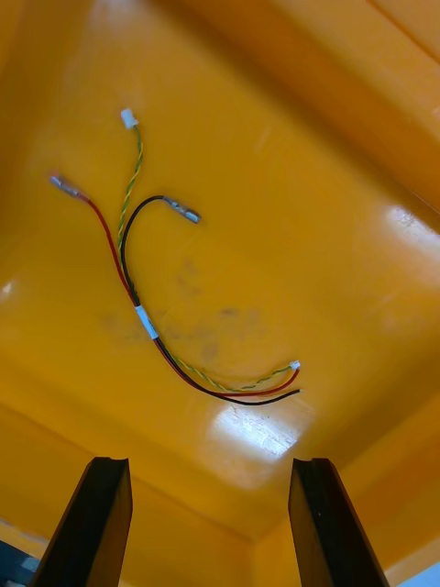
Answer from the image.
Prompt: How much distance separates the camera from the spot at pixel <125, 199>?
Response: 19.0 centimeters.

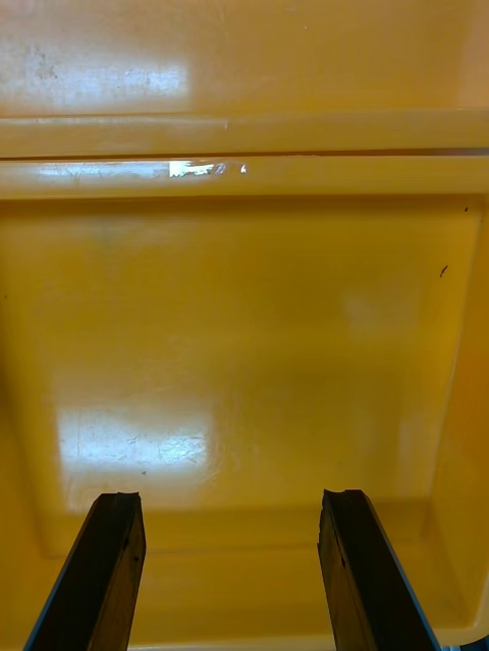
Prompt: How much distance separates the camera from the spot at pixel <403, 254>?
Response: 24.3 centimeters.

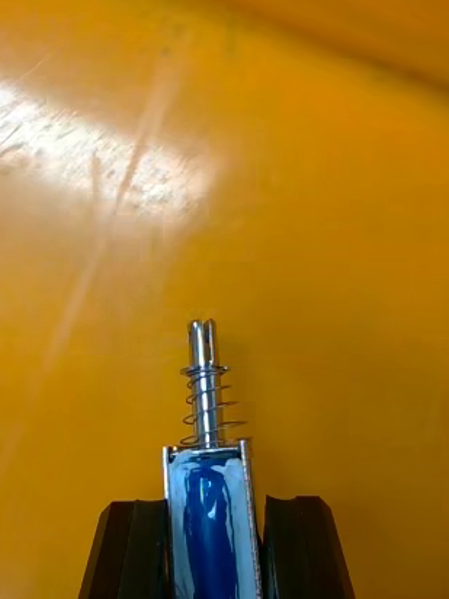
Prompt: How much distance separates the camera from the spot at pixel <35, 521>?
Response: 13.2 centimeters.

